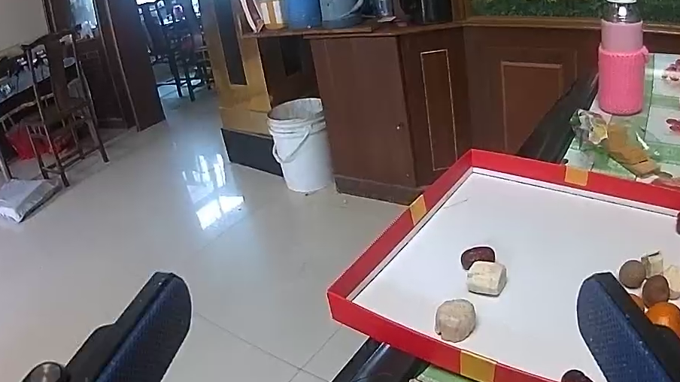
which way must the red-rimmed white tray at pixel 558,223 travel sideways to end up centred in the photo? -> left
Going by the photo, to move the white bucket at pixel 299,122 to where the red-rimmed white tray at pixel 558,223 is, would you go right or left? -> right
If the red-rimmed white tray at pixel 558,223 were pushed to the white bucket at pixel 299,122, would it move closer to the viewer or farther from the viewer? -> farther
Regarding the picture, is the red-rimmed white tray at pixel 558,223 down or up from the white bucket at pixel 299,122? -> down
